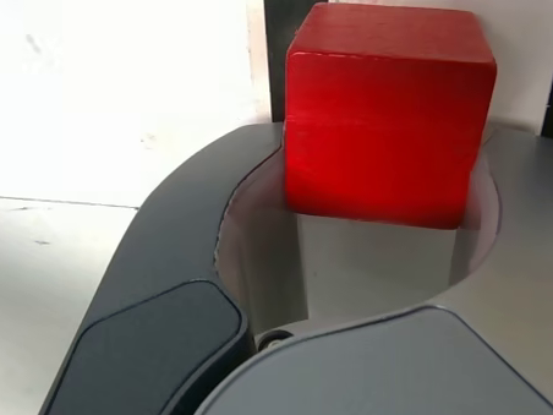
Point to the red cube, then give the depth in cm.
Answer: (x=387, y=116), 9.6 centimeters
